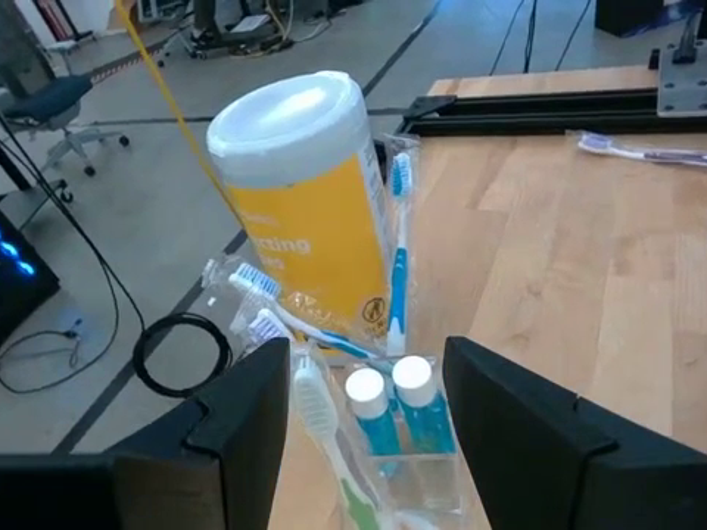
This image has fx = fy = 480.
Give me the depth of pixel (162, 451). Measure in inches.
It's 2.3 in away.
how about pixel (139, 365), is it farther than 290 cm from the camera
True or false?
False.
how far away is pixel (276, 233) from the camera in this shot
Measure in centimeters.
I'd estimate 31.4 cm.
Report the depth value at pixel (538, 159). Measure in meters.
That's 0.557 m.
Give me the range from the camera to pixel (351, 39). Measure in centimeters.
Depth: 370.6 cm.
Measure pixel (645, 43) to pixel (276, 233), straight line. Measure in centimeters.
They're about 284.1 cm apart.
